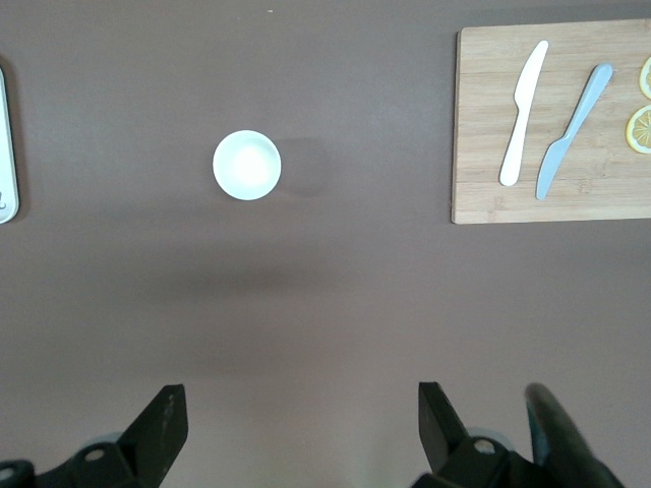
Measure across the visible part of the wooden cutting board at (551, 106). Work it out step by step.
Physical size ≈ 23.8 cm
Endpoints: (551, 24), (551, 220)
Size in the image = 220 - 24 = 196 px
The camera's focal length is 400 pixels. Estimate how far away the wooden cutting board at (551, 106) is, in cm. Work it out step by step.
Distance = focal length · physical size / size in the image = 400 · 23.8 / 196 = 48.6 cm
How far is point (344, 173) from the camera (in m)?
0.516
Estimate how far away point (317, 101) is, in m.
0.497
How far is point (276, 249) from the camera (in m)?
0.539
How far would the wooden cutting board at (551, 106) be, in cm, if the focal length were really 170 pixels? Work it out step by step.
Distance = focal length · physical size / size in the image = 170 · 23.8 / 196 = 20.6 cm
